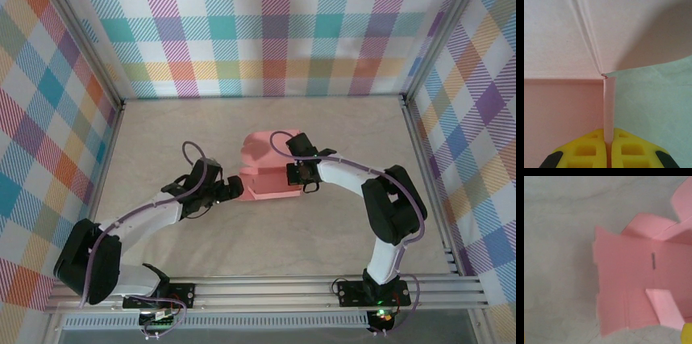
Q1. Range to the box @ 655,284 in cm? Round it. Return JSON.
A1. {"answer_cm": 18}

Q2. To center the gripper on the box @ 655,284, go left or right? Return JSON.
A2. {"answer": "right"}

